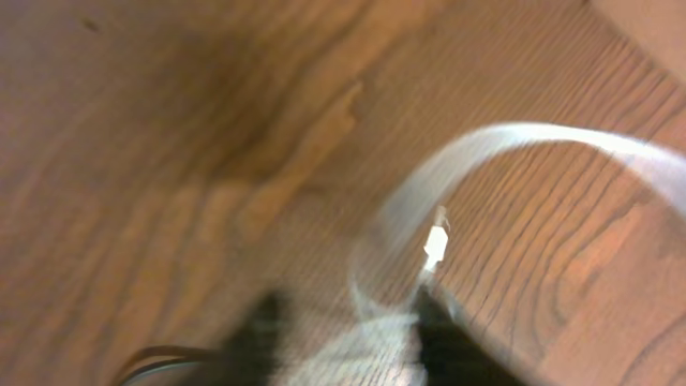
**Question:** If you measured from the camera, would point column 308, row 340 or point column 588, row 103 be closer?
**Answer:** Point column 308, row 340

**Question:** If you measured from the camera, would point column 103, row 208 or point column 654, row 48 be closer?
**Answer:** Point column 103, row 208

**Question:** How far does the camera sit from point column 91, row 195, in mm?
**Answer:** 195 mm

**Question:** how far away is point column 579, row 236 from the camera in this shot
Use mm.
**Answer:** 223 mm

